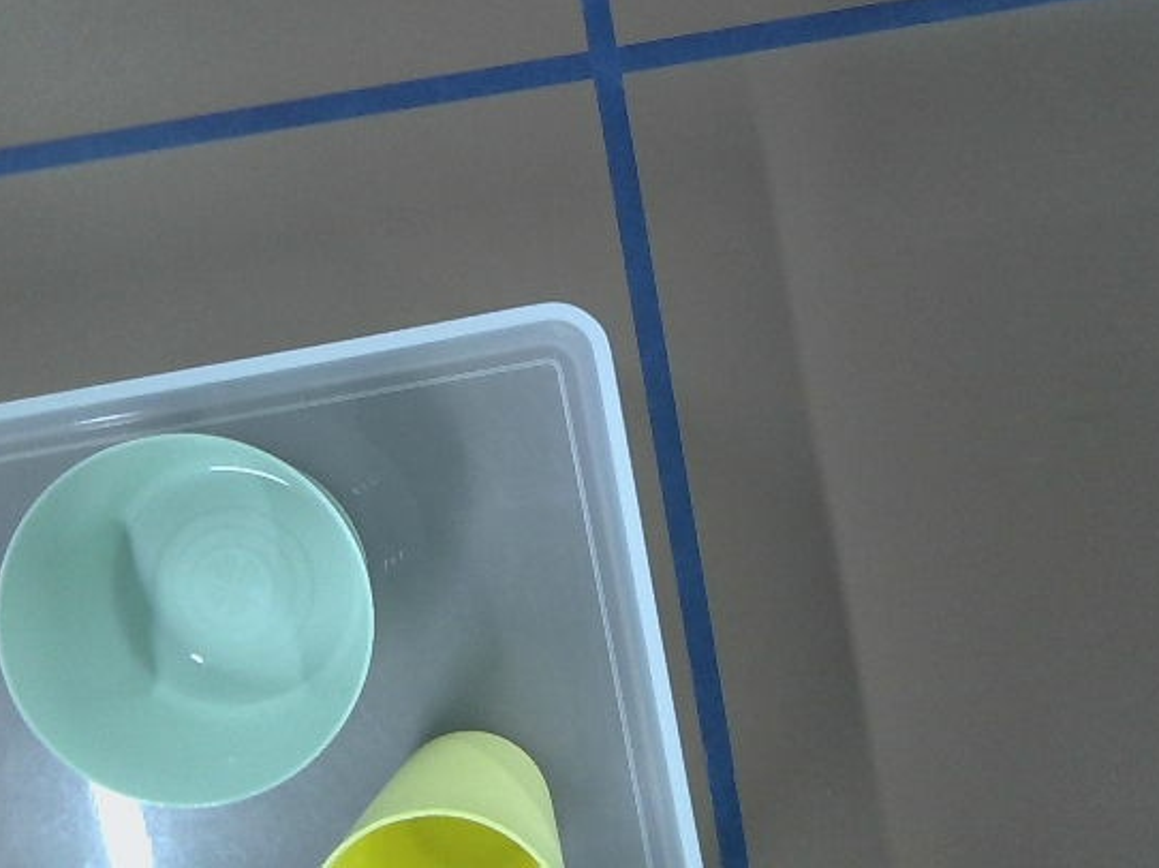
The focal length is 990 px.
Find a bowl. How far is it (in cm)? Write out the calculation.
Position in the image: (182, 618)
Edge pixels: (183, 435), (183, 807)
Size in pixels = 807 - 435 = 372 px
Real size ≈ 12.0 cm
Depth = focal length * real size / size in pixels = 990 * 12.0 / 372 = 31.9 cm
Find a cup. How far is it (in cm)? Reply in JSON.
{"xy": [447, 811], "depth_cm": 28.1}
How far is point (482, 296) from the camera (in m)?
0.35
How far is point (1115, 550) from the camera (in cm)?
35.3
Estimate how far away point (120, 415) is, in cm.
35.1
